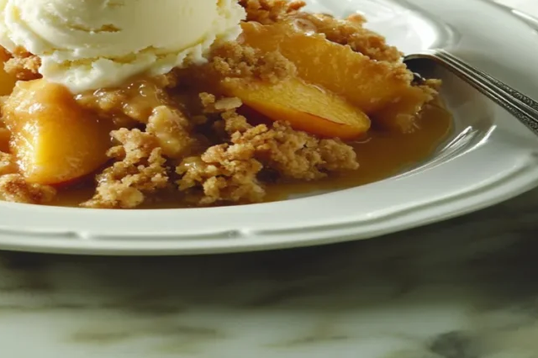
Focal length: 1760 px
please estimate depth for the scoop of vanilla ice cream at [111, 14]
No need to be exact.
About 42 centimeters.
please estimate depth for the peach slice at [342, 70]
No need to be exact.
About 43 centimeters.
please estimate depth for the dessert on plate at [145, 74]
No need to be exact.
About 42 centimeters.
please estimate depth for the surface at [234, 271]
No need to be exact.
About 37 centimeters.
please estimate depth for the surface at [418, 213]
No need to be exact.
About 36 centimeters.
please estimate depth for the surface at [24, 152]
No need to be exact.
About 41 centimeters.
